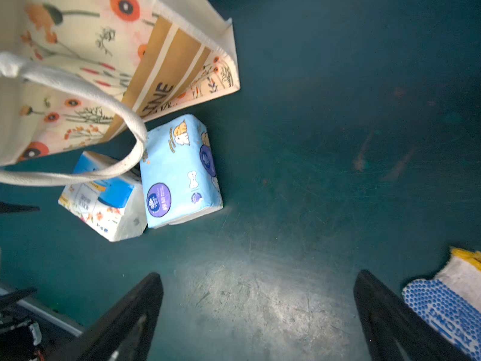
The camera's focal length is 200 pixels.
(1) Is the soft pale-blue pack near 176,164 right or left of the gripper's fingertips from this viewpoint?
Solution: left
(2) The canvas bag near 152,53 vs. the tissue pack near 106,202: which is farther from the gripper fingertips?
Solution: the tissue pack
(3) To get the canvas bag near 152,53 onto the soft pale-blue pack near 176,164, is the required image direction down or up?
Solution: down
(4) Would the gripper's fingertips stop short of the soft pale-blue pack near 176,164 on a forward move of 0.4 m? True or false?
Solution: false
